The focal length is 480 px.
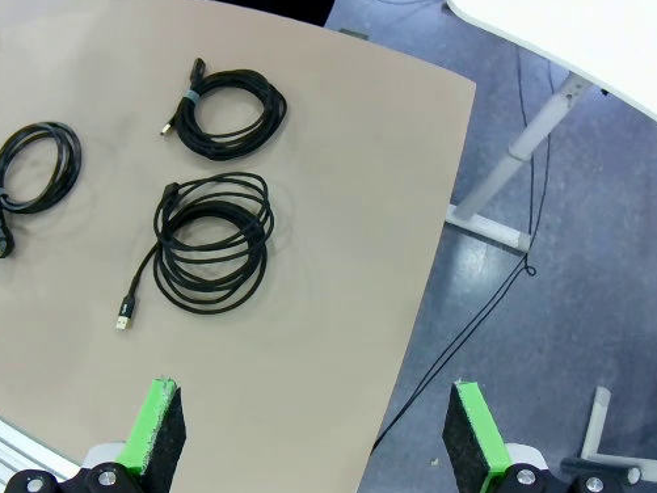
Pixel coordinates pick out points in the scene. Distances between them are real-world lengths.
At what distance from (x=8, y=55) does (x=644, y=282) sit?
6.508 feet

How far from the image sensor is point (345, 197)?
1.707 feet

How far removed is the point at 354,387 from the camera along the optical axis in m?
0.458

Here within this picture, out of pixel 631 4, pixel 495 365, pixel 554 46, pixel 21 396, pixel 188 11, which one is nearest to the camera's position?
pixel 21 396

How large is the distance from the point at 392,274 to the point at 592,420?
1.275 meters

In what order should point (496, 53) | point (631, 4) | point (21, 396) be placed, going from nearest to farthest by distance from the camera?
point (21, 396), point (631, 4), point (496, 53)

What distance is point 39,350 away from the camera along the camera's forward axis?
0.435 metres

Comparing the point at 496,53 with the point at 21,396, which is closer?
the point at 21,396

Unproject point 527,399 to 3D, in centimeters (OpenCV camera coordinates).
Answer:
(64.0, 47.6, 136.3)

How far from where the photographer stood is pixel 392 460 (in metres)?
1.282

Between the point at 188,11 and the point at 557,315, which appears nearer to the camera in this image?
the point at 188,11

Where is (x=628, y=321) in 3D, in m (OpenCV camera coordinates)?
(1.098, 0.258, 1.470)

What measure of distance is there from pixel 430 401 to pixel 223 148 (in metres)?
1.097

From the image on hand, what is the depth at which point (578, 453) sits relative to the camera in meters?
1.317

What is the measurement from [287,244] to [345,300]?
0.085 m

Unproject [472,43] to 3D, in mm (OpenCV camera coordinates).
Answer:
(605, -843, 1790)

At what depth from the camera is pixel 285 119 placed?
545mm

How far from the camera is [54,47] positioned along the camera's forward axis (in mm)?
559

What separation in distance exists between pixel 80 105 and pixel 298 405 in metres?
0.452

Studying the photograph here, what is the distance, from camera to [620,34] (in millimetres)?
692

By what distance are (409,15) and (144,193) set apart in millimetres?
1683

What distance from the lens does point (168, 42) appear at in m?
0.571

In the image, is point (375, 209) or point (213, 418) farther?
point (375, 209)
